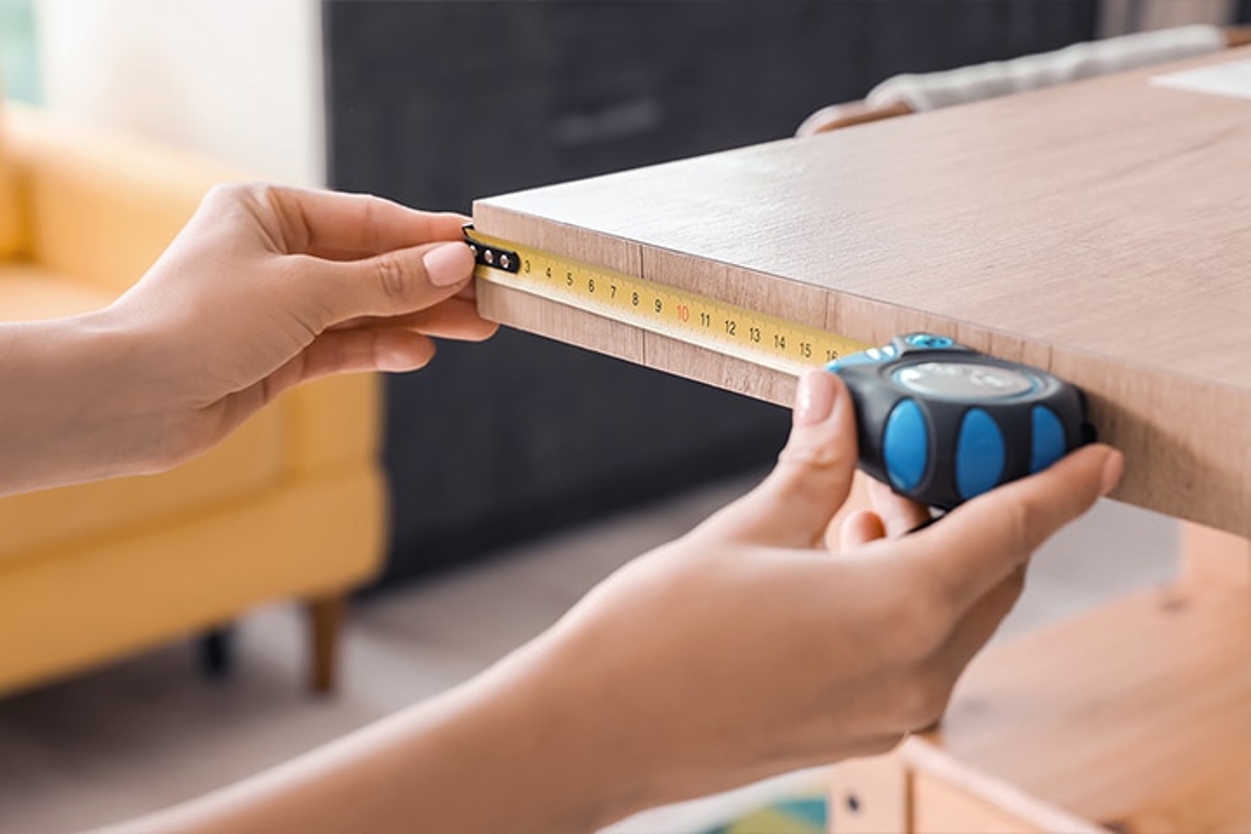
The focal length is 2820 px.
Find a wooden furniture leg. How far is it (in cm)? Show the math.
Position in the image: (324, 640)
Edge pixels: (322, 694), (327, 596)
Size in the image = √((327 - 322)² + (694 - 596)²) = 98 px
Physical size ≈ 11.5 cm
Depth = focal length × physical size / size in the image = 2820 × 11.5 / 98 = 330.9 cm
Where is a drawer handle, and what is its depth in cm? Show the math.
Position in the image: (607, 122)
Edge pixels: (551, 134), (662, 112)
Size in the image = √((662 - 551)² + (134 - 112)²) = 113 px
Physical size ≈ 15.2 cm
Depth = focal length × physical size / size in the image = 2820 × 15.2 / 113 = 379.3 cm
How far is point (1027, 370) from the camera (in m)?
1.311
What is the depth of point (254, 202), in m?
1.689
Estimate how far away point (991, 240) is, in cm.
147.6
